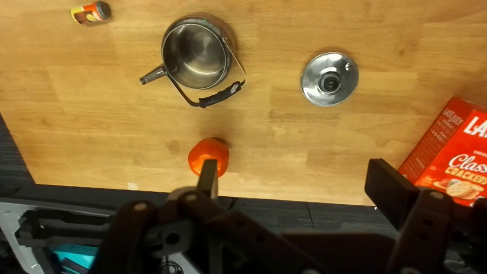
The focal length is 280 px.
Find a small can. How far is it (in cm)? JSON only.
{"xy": [93, 12], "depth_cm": 44.8}
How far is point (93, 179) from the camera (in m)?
0.680
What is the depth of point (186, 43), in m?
0.481
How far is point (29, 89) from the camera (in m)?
0.568
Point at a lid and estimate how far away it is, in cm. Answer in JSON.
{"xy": [330, 72], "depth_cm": 46.9}
